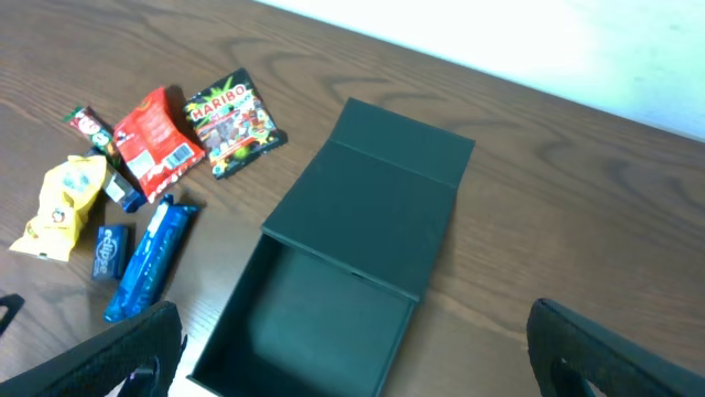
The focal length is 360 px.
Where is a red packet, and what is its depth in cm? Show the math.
Location: (158, 152)
Edge pixels: (126, 163), (178, 131)
Size in pixels = √((178 − 126)² + (163 − 131)²) = 61 px
Physical size ≈ 9.3 cm
Depth = focal length × physical size ÷ size in pixels = 360 × 9.3 ÷ 61 = 54.9 cm
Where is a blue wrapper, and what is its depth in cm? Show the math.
Location: (136, 297)
Edge pixels: (133, 255), (166, 270)
Size in pixels = √((166 − 133)² + (270 − 255)²) = 36 px
Physical size ≈ 4.6 cm
Depth = focal length × physical size ÷ size in pixels = 360 × 4.6 ÷ 36 = 46.0 cm
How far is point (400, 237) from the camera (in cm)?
43.7
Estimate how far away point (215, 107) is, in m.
0.564
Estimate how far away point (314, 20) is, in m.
0.605
